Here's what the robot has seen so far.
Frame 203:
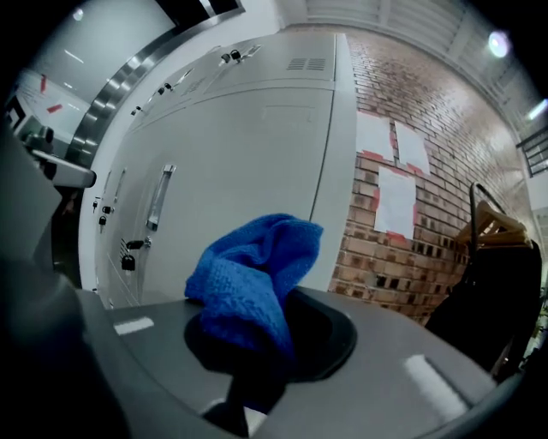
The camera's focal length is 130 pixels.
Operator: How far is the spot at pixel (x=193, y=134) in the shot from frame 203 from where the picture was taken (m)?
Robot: About 0.165 m
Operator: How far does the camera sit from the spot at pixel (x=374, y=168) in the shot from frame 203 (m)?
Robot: About 0.492 m
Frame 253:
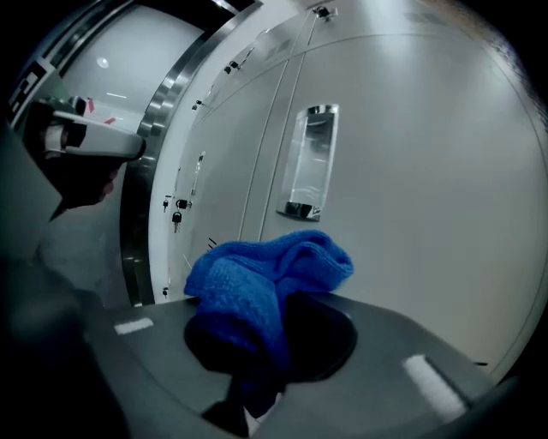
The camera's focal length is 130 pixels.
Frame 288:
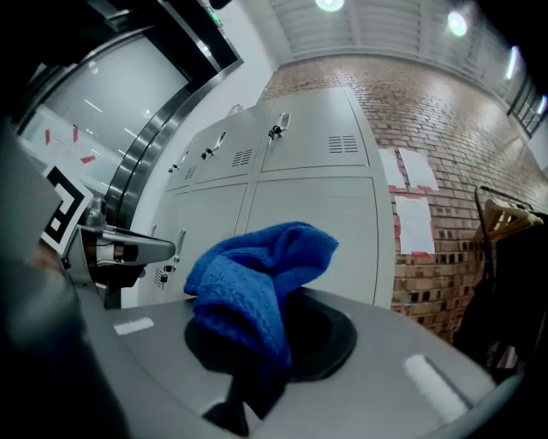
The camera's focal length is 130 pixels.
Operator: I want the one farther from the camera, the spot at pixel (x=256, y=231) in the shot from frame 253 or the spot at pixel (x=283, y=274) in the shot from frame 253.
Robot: The spot at pixel (x=256, y=231) in the shot from frame 253
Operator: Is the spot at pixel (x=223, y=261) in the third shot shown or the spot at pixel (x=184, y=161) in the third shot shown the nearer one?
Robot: The spot at pixel (x=223, y=261) in the third shot shown
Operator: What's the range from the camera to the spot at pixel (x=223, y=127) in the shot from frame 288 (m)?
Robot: About 0.554 m
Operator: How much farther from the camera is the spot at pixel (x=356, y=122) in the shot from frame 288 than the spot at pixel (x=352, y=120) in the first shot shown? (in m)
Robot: 0.163 m
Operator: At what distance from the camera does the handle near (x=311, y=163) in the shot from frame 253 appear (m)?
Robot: About 0.098 m
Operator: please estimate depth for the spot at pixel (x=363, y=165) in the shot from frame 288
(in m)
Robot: About 0.233 m
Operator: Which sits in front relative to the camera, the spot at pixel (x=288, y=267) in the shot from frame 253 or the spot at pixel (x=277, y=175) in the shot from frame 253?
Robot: The spot at pixel (x=288, y=267) in the shot from frame 253
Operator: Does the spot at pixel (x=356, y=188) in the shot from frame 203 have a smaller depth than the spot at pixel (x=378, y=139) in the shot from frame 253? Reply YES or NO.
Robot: NO
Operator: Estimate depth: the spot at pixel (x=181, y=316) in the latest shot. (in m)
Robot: About 0.046 m
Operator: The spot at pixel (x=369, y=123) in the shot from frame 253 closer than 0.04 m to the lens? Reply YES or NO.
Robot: NO
